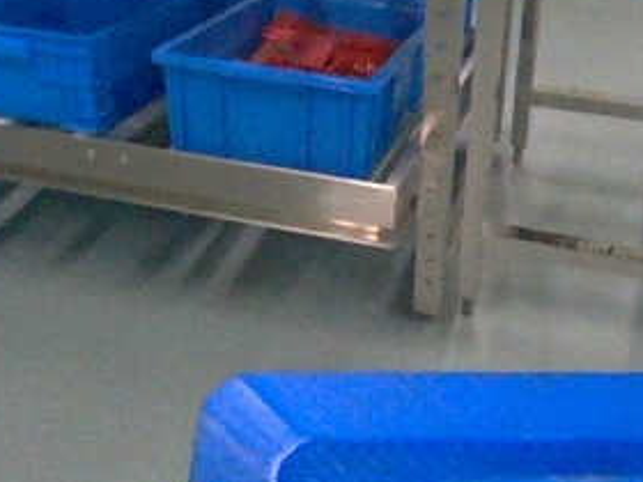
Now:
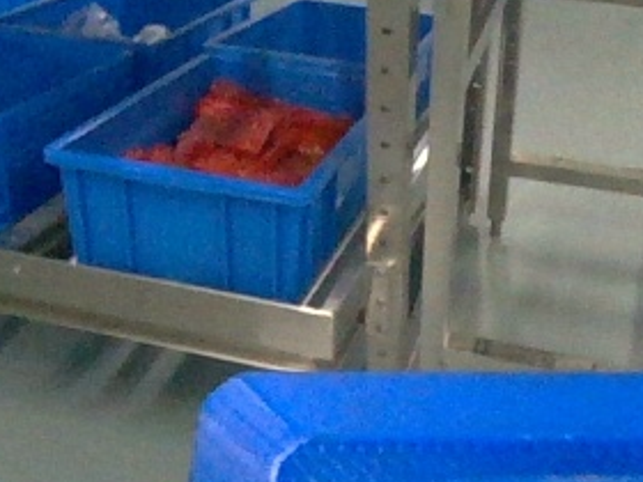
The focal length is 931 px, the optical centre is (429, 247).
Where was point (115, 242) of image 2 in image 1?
[209, 132]
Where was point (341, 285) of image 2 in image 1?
[400, 168]
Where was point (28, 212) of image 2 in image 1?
[127, 116]
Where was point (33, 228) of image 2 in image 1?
[134, 127]
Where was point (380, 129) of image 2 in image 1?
[435, 32]
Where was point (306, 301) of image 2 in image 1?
[373, 178]
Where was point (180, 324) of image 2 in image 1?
[263, 202]
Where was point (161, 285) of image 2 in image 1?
[249, 168]
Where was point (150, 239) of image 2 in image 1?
[238, 130]
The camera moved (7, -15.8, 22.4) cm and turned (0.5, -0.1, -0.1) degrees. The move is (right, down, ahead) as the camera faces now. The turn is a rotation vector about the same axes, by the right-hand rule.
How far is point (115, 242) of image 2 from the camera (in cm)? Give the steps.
Same point in image 1: (209, 132)
Lens distortion: small
Without the rotation = (209, 132) rotated by (-0.5, 0.1, 0.1) degrees = (211, 140)
Parallax in y = 140 - 242 = -102 px
Pixels from centre = 140 - 247 = -107 px
Depth = (focal length * move down - pixels from centre * move ahead) / parallax = (931 * (-15.8) - (-107) * 22.4) / (-102) = (-14709.8 - (-2396.8)) / (-102) = -12313 / (-102) = 120.7 cm
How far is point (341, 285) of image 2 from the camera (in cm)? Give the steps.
Same point in image 1: (400, 168)
Lens distortion: small
Without the rotation = (400, 168) rotated by (-0.5, 0.1, 0.1) degrees = (402, 176)
Parallax in y = 176 - 285 = -109 px
Pixels from centre = 176 - 247 = -71 px
Depth = (focal length * move down - pixels from centre * move ahead) / parallax = (931 * (-15.8) - (-71) * 22.4) / (-109) = (-14709.8 - (-1590.4)) / (-109) = -13119.4 / (-109) = 120.4 cm
